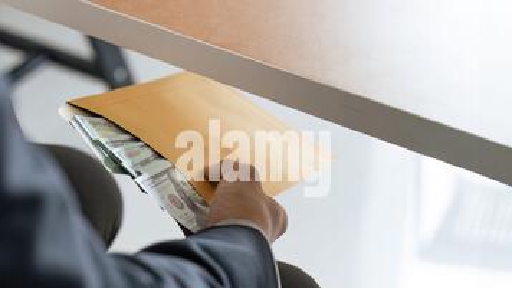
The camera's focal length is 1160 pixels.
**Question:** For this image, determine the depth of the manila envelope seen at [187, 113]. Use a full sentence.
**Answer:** In this image, the depth of the manila envelope seen at [187, 113] is roughly 111 centimetres.

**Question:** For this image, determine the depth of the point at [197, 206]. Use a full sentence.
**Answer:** In this image, the depth of the point at [197, 206] is roughly 100 centimetres.

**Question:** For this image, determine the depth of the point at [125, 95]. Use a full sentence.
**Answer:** In this image, the depth of the point at [125, 95] is roughly 110 centimetres.

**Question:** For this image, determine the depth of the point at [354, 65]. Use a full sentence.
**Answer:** In this image, the depth of the point at [354, 65] is roughly 92 centimetres.

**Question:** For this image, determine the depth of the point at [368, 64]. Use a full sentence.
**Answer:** In this image, the depth of the point at [368, 64] is roughly 92 centimetres.

